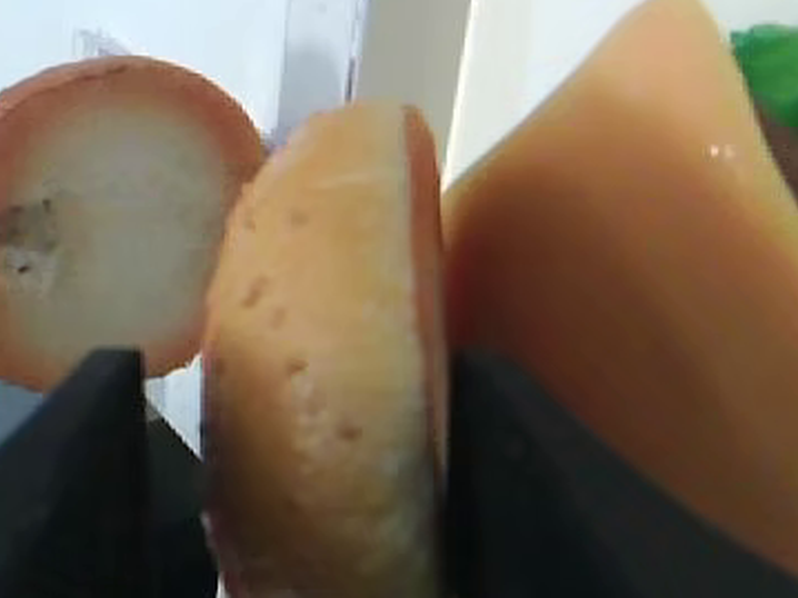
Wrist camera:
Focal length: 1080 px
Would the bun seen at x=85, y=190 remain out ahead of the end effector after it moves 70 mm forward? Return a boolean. true
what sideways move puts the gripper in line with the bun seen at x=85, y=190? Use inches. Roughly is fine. left by 2 in
